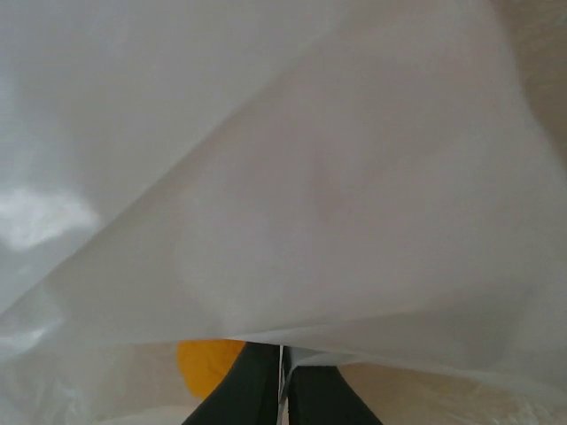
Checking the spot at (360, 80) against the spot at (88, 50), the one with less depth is the spot at (360, 80).
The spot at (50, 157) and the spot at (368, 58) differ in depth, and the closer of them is the spot at (368, 58).
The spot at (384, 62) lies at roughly 7 inches from the camera.
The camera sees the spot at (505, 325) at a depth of 7 inches.
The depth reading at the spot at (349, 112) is 8 inches.
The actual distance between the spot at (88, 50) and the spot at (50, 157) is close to 3 inches.
